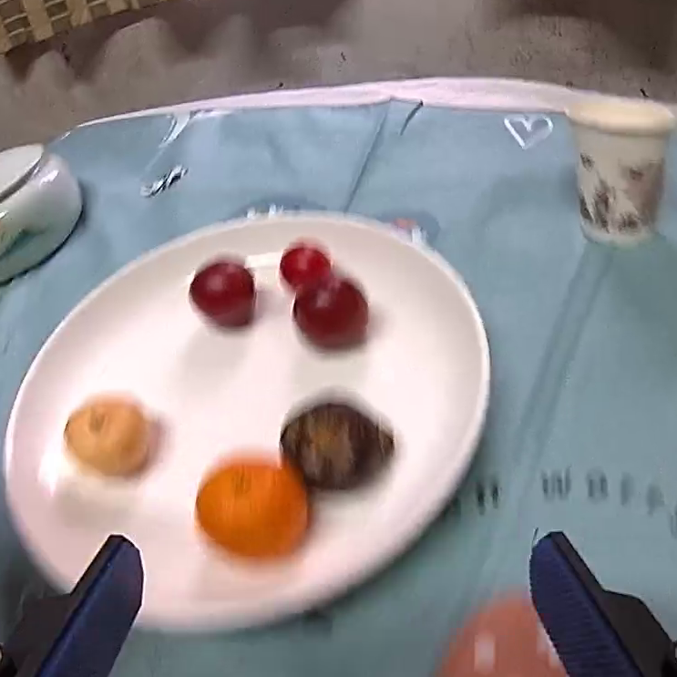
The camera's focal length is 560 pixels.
Query: Estimate the cherry tomato located at <222, 288>'s real width, not how big it looks in the image. No need to be exact.
Result: Around 37 millimetres.
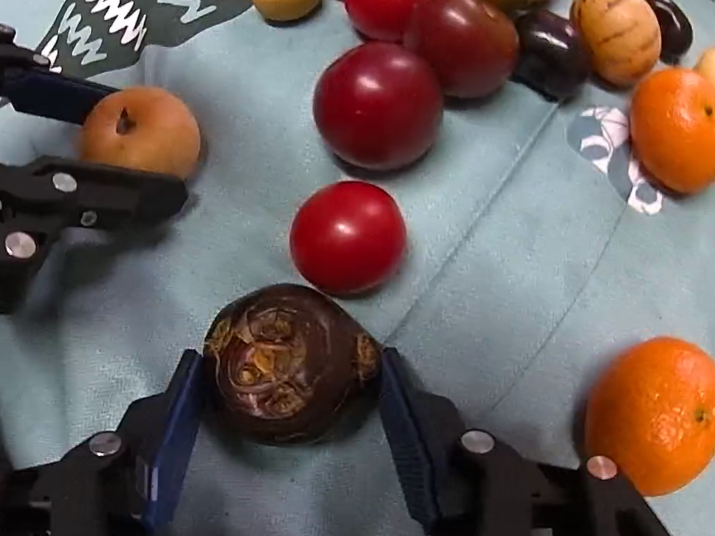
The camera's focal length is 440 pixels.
Query: Estimate the dark fruit located at <289, 357>'s real width, not how big it looks in the image. No need to be exact.
Result: Around 42 millimetres.
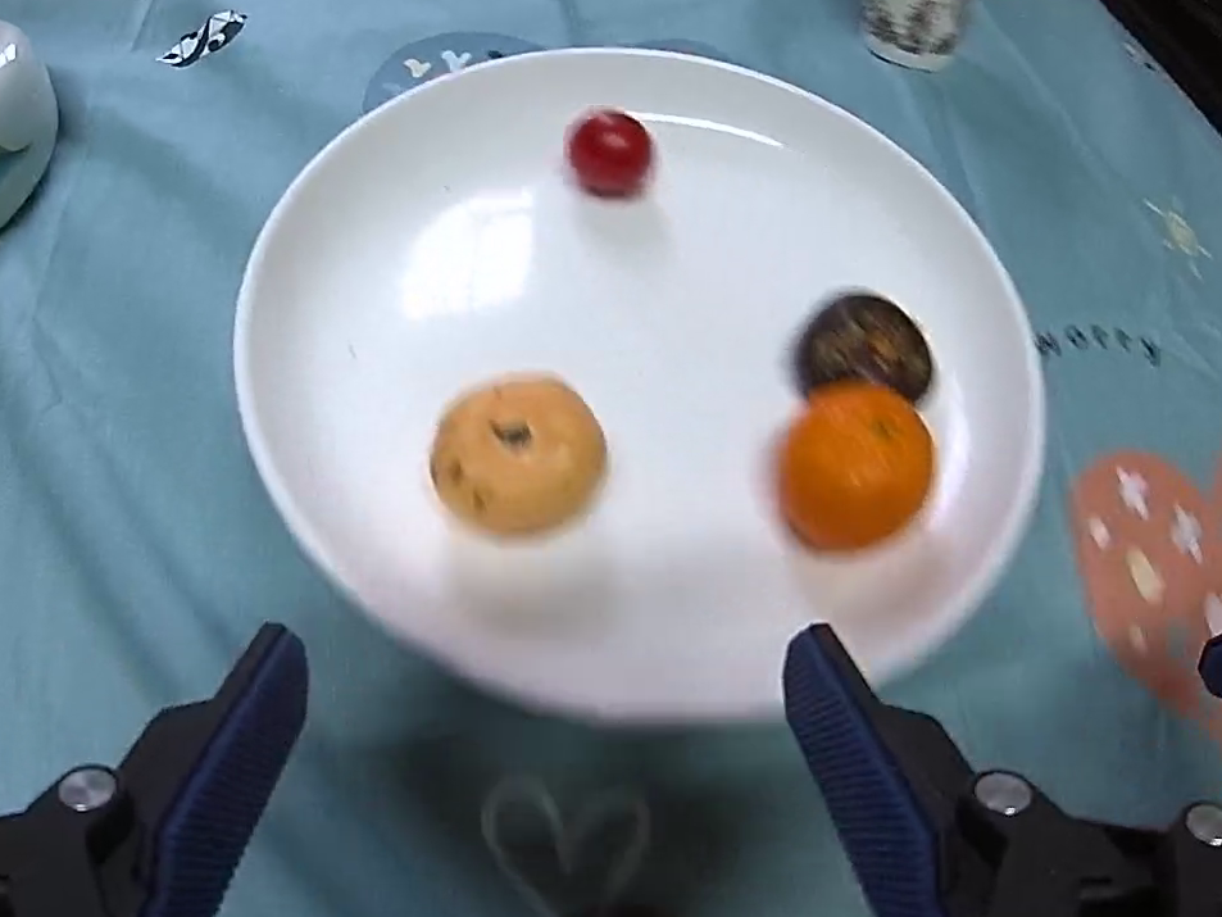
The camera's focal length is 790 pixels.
Query: Estimate the small red tomato located at <609, 146>'s real width, not how big it looks in the image. No need to be exact.
Result: Around 31 millimetres.
